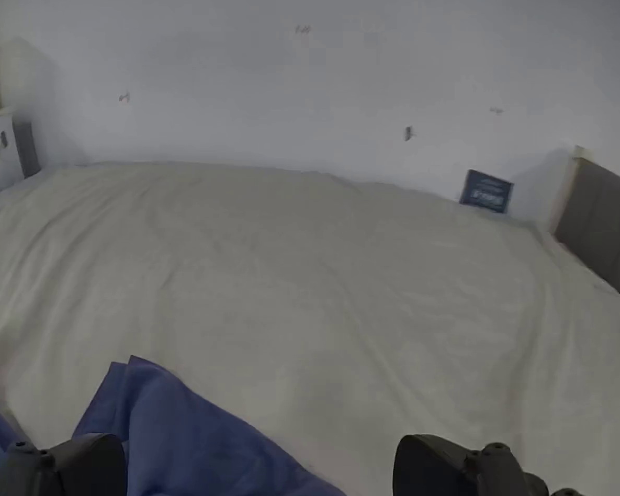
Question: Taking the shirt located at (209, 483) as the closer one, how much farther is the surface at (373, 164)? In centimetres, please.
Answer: 76 centimeters

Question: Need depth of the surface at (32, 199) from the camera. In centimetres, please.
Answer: 59 centimeters

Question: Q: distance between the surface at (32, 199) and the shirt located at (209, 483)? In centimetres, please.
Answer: 90 centimeters

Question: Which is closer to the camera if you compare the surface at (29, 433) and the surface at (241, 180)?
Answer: the surface at (29, 433)

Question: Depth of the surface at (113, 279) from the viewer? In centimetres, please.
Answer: 34 centimeters

